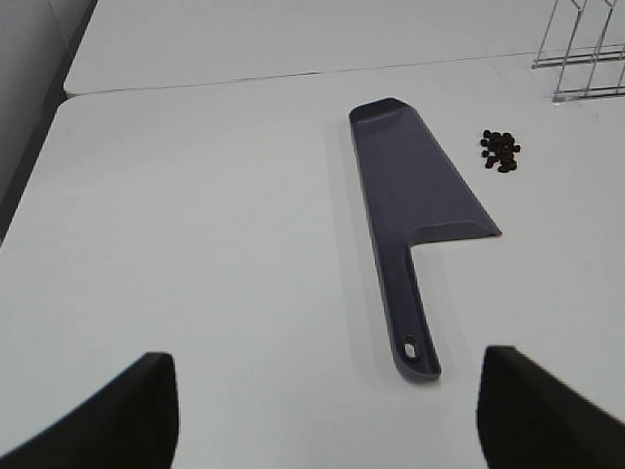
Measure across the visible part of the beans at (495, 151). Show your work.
True size ≈ 3.2 cm
Edges: (482, 149), (515, 154)
Apparent size = sqrt((515 - 482)^2 + (154 - 149)^2) = 33 px
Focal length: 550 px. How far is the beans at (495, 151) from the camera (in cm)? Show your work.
Depth = focal length * true size / apparent size = 550 * 3.2 / 33 = 53.3 cm
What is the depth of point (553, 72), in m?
0.65
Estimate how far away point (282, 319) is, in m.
0.43
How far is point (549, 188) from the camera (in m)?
0.52
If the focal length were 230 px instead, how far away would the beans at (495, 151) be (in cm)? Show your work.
Depth = focal length * true size / apparent size = 230 * 3.2 / 33 = 22.3 cm
